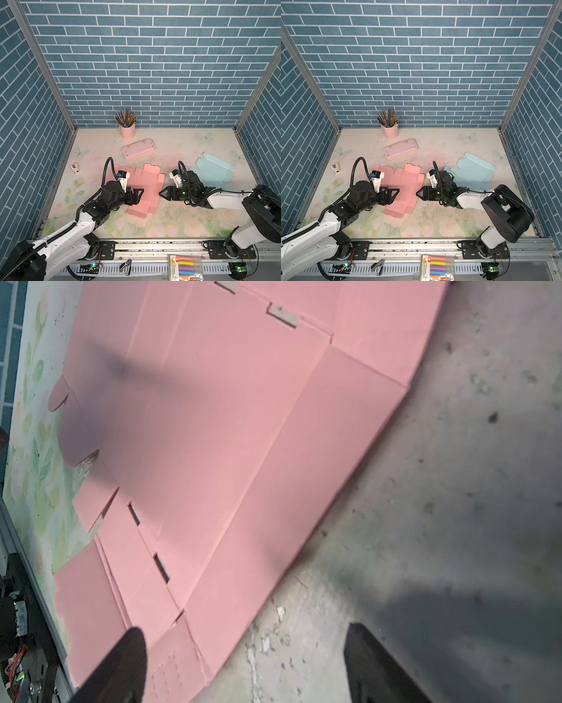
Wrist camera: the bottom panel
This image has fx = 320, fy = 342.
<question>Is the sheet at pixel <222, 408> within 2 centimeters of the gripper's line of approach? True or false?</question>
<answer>False</answer>
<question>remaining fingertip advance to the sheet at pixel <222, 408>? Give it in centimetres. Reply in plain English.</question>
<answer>The along-axis distance from the fingertips to the sheet at pixel <222, 408> works out to 9.0 centimeters.</answer>
